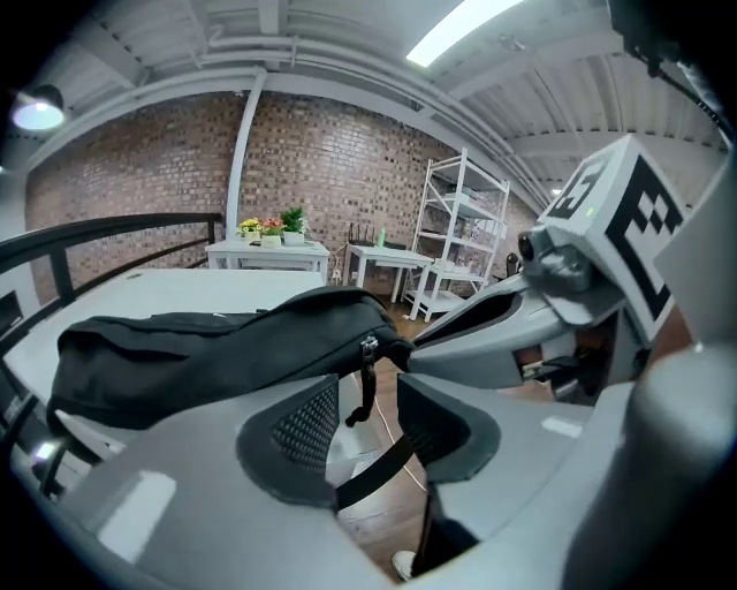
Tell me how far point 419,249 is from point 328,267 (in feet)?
4.182

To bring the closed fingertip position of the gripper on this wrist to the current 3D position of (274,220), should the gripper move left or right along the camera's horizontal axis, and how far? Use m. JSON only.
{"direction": "left", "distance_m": 0.588}

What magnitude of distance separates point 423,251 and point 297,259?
72.32 inches

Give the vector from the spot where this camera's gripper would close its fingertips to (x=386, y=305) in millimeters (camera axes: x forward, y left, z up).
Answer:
(2179, -209, -138)

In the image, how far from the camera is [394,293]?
2.401 meters

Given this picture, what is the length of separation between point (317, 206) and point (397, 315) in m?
1.560

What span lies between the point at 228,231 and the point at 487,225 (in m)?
3.812

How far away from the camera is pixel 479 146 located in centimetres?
198.2

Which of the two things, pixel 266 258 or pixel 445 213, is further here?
pixel 445 213

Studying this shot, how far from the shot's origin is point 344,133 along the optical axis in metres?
1.490

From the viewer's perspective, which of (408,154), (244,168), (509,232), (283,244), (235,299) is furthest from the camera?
(509,232)

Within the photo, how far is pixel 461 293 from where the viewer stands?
3060 mm

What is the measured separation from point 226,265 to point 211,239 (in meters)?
0.310

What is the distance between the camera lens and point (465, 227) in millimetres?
1871

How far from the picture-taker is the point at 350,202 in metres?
1.821

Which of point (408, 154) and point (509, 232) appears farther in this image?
point (509, 232)

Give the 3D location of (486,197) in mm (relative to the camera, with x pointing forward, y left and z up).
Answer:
(2482, -2030, 1641)

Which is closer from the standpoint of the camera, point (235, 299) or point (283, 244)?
point (235, 299)

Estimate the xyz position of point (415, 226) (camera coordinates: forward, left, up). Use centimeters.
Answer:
(220.2, -60.2, 87.2)

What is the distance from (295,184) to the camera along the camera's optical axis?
155.0 centimetres

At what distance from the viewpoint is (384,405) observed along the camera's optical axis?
3.083ft

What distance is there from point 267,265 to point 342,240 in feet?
3.412

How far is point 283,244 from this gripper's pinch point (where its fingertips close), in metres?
1.268

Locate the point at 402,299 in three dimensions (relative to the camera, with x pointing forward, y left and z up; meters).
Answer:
(2.498, -0.473, -0.108)

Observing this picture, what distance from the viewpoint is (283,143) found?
1334mm

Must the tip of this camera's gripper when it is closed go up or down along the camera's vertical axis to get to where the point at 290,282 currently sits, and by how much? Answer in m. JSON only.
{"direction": "up", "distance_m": 0.080}

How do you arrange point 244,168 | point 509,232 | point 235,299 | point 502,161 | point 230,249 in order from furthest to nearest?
point 509,232 > point 502,161 > point 244,168 > point 230,249 > point 235,299
